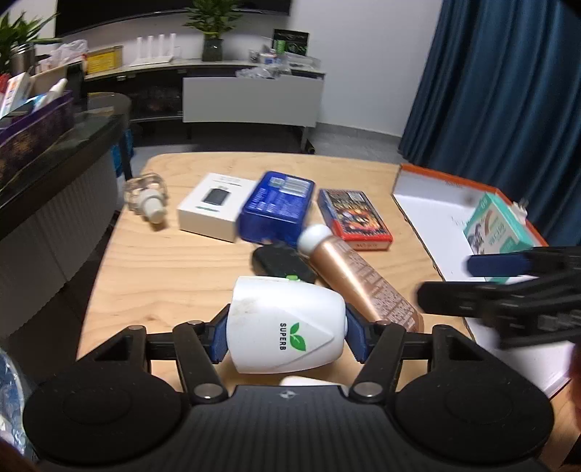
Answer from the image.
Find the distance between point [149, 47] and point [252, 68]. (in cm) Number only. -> 64.0
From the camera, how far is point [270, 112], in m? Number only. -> 1.061
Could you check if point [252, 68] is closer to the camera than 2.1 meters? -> yes
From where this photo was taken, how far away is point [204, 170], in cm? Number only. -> 33.2
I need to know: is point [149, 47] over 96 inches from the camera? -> no
